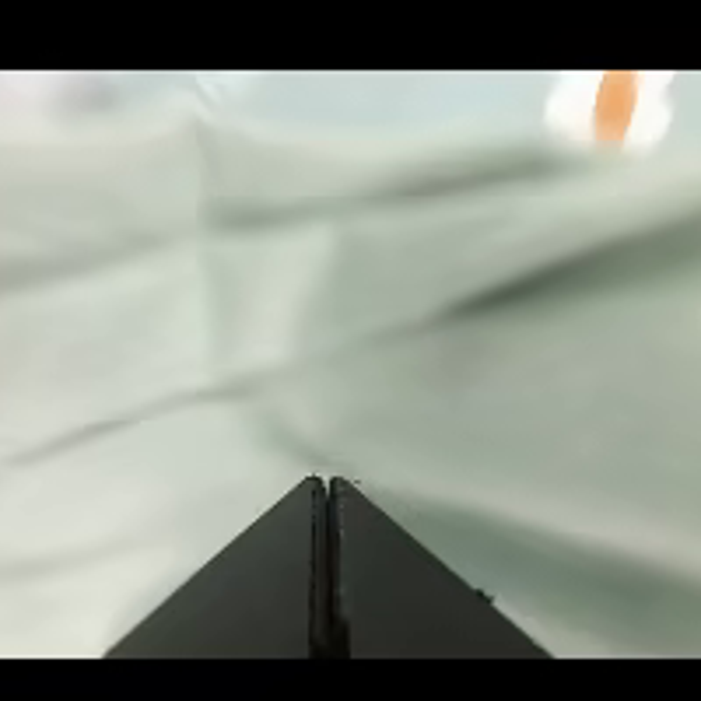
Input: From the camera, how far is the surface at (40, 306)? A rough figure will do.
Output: 22 cm
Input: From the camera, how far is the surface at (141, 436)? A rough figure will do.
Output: 26 cm
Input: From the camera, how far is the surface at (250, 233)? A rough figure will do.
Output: 27 cm
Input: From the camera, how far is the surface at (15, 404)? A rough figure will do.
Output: 23 cm
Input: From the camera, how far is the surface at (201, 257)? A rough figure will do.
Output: 26 cm
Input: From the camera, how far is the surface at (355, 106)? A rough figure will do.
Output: 28 cm
